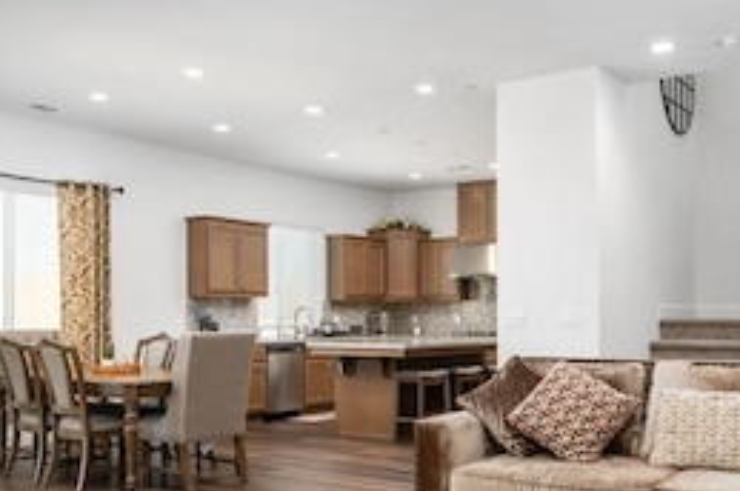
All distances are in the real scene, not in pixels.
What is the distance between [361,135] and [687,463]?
539cm

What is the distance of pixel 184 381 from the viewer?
5.26 meters

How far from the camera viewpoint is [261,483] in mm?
5465

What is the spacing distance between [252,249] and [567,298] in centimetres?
425

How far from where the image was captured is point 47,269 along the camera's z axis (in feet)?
25.3

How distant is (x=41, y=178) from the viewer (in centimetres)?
764

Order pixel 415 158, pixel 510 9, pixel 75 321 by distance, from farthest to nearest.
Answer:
pixel 415 158 → pixel 75 321 → pixel 510 9

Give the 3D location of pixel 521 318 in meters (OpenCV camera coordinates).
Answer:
(1.12, 0.55, 6.07)

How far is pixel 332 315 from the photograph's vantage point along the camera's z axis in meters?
10.9

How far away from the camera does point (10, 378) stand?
237 inches

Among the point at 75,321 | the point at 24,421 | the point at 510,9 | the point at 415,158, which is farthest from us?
the point at 415,158

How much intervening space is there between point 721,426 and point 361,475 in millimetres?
2893

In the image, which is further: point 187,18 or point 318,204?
point 318,204

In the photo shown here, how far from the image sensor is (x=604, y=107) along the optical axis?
605cm

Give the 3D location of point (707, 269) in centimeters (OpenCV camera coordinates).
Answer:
(340, 27, 830)

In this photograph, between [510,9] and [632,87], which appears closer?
[510,9]

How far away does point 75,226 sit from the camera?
7733 millimetres

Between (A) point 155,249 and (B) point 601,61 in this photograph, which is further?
(A) point 155,249

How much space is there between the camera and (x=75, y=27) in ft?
17.5

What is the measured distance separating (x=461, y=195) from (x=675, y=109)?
137 inches

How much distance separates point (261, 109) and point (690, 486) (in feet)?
16.6

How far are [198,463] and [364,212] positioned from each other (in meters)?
6.06

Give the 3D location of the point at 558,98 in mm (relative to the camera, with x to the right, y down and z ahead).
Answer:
(1377, -1040, 6152)
